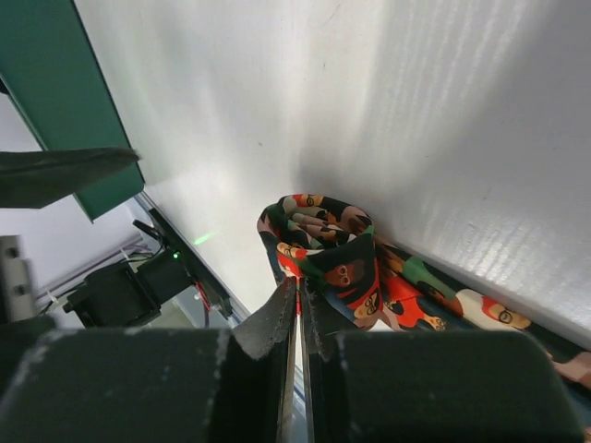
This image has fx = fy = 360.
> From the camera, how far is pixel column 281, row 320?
3.5 inches
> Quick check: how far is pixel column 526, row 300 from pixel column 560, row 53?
2.9 inches
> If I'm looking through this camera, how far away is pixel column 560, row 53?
3.0 inches
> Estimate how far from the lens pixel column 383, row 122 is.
5.0 inches
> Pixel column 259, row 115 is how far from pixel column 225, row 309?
14.3 inches
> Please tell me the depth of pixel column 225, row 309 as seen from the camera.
19.5 inches
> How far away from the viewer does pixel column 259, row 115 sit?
7.4 inches
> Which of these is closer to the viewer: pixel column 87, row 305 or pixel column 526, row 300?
pixel column 526, row 300
